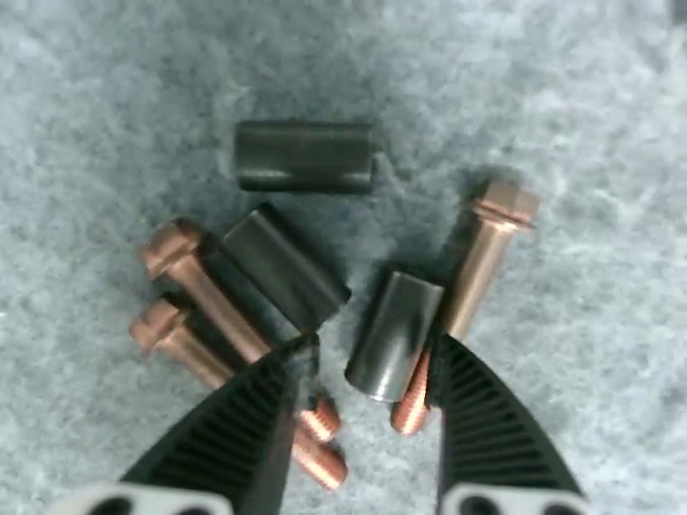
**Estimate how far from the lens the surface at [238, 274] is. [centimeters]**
13.7 cm

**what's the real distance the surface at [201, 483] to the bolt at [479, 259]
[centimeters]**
8.2 cm

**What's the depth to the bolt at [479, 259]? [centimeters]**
12.5 cm

